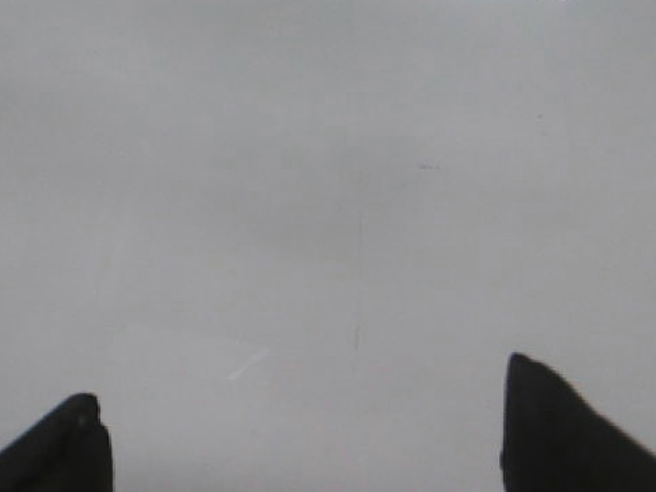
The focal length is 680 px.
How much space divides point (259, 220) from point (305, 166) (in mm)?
37

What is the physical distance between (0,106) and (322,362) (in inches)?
8.24

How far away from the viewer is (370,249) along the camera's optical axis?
1.122 feet

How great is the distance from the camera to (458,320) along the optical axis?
35.2 centimetres

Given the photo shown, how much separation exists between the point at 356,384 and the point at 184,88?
0.587 ft

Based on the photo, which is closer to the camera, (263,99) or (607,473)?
(607,473)

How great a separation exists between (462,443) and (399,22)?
0.736 feet

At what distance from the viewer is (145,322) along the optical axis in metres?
0.37

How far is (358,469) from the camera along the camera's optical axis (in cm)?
38.9

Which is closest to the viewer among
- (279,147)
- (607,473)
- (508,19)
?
(607,473)

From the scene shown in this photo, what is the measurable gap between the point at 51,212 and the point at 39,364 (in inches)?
3.72

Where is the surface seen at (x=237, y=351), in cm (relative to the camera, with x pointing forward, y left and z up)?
(36.9, 5.0, -5.8)

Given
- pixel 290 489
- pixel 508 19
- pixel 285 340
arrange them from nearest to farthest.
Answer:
1. pixel 508 19
2. pixel 285 340
3. pixel 290 489

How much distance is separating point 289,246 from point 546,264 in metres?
0.13

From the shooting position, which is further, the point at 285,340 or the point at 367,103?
the point at 285,340

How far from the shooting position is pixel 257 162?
0.33 metres

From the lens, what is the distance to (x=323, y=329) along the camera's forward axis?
36.0cm

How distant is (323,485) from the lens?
395mm

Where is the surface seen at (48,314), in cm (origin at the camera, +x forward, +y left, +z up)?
(37.0, 15.5, -3.8)

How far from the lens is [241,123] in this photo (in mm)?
324

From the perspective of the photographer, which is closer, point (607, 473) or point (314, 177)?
point (607, 473)

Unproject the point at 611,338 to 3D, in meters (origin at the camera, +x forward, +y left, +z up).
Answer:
(0.349, -0.142, -0.047)

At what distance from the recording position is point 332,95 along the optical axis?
317 mm
